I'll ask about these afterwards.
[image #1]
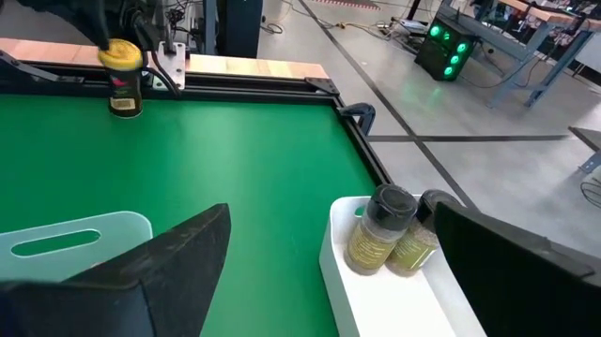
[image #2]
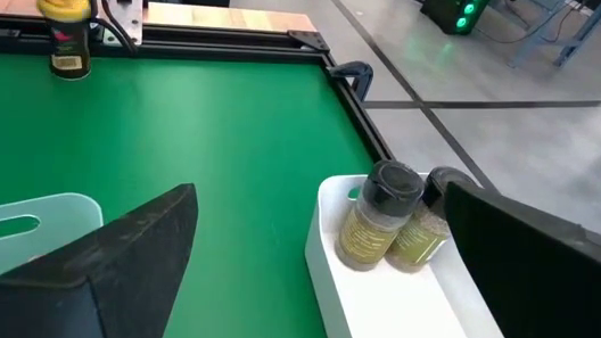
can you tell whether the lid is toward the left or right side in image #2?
right
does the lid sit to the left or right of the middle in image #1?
right
